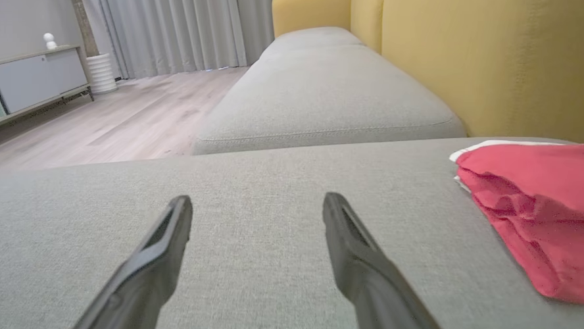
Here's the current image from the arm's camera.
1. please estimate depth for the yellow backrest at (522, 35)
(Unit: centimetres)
Roughly 54 centimetres.
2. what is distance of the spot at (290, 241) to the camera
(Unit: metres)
Roughly 0.27 metres.
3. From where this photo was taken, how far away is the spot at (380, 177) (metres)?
Roughly 0.36 metres.
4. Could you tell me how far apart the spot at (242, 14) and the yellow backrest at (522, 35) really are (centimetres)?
Roughly 345 centimetres.
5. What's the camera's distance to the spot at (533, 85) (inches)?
Roughly 22 inches.
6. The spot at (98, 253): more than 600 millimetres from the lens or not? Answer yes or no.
No.
